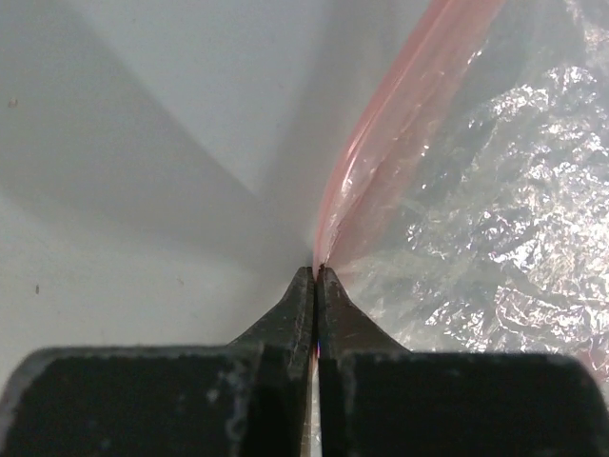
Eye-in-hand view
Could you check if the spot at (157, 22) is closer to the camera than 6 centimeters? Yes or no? No.
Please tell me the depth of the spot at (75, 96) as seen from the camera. 12.5 centimeters, roughly.
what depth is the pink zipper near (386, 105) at The pink zipper near (386, 105) sits about 13.6 centimeters away.
